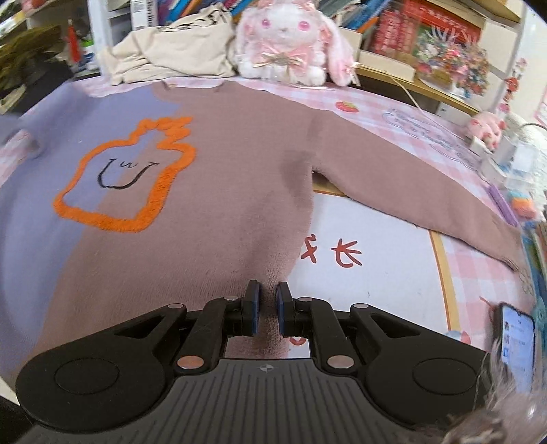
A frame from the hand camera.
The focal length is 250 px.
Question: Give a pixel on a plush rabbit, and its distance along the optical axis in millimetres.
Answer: 287,38, 328 mm

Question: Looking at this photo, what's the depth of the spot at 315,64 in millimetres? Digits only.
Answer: 364

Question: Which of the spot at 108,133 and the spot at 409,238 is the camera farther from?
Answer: spot at 108,133

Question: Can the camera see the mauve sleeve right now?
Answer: yep

